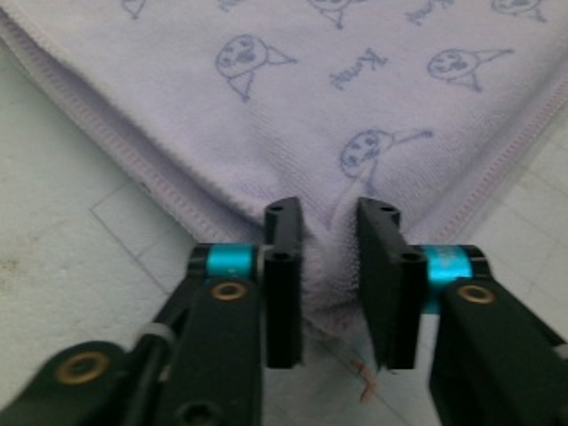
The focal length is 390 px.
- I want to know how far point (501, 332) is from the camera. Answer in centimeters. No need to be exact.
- 6 cm
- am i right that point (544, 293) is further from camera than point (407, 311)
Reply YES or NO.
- YES
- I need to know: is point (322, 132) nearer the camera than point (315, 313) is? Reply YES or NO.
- NO
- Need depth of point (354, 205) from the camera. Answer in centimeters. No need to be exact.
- 10 cm
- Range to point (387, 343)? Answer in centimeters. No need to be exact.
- 8 cm
